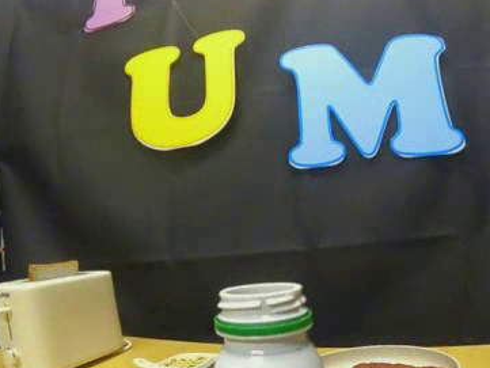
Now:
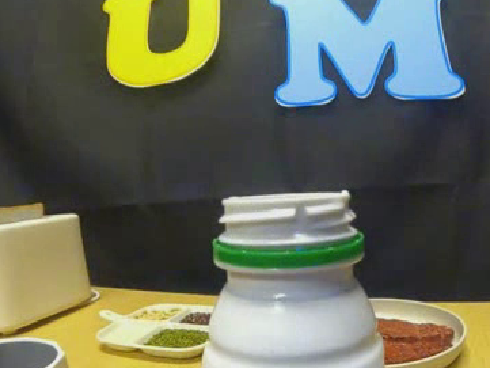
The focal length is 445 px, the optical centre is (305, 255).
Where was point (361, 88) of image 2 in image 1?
[368, 148]
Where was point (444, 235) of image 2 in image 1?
[452, 282]
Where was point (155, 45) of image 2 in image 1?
[176, 109]
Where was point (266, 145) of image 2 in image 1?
[282, 205]
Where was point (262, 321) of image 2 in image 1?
[244, 367]
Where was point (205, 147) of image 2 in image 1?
[227, 206]
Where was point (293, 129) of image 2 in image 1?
[307, 189]
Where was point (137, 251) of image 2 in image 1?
[165, 304]
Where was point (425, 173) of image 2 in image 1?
[431, 224]
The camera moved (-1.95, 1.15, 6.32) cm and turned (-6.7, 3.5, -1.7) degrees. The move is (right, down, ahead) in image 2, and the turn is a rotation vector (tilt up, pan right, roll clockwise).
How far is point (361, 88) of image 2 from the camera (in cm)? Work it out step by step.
Match in image 1: (368, 148)
Lens distortion: too large to triangulate
Depth by eye ≈ 76.7 cm
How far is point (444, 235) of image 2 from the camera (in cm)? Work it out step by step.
Match in image 1: (452, 282)
Lens distortion: too large to triangulate
Depth by eye ≈ 77.9 cm
